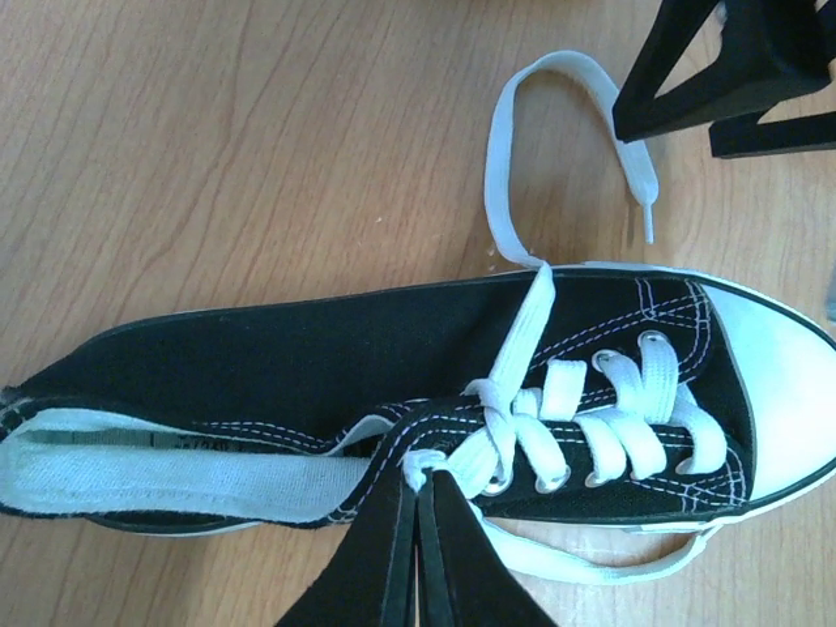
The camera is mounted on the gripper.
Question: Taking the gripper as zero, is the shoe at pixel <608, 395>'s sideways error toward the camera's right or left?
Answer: Right.

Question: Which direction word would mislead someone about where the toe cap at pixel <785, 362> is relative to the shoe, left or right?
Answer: Left.

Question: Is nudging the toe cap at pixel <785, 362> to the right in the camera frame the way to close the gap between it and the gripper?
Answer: No.

